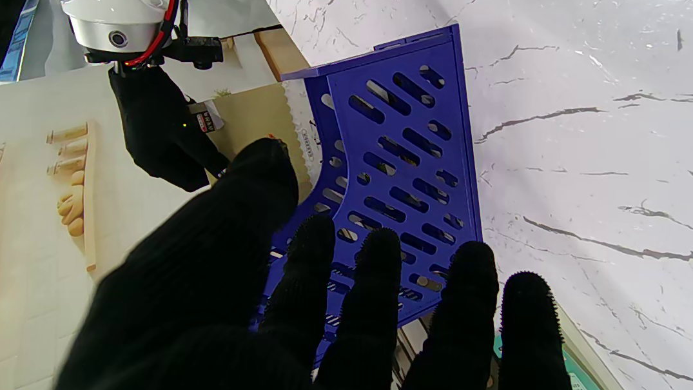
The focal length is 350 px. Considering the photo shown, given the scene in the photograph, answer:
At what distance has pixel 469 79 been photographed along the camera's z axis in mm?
299

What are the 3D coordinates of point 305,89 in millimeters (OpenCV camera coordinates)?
(-40, -106, 355)

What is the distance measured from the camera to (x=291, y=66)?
1034 millimetres

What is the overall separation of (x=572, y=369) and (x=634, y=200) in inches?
6.40

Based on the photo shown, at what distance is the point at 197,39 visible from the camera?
0.341 meters

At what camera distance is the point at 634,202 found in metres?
0.201

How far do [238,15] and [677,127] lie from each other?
2.405 meters

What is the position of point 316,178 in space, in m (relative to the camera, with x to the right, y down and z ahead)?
(-0.033, -0.018, 0.385)

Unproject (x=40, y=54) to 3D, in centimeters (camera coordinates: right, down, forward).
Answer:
(-190.0, -87.5, 221.9)

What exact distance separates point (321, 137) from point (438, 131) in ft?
0.392

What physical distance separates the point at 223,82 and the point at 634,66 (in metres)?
1.031

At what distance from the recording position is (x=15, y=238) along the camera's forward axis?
0.704 m

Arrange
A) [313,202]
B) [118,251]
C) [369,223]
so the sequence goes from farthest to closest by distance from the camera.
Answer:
1. [118,251]
2. [313,202]
3. [369,223]

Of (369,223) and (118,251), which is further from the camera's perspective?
(118,251)

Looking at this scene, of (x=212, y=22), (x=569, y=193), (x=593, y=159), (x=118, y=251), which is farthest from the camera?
(x=212, y=22)

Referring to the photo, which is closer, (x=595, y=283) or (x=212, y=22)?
(x=595, y=283)

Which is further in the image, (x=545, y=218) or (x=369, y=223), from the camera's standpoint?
(x=369, y=223)

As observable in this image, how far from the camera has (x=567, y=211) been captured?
0.249m

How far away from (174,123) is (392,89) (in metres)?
0.204

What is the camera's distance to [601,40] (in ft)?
0.617

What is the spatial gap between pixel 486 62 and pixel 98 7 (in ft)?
1.001

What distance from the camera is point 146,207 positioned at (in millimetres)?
755

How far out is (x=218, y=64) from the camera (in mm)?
1081
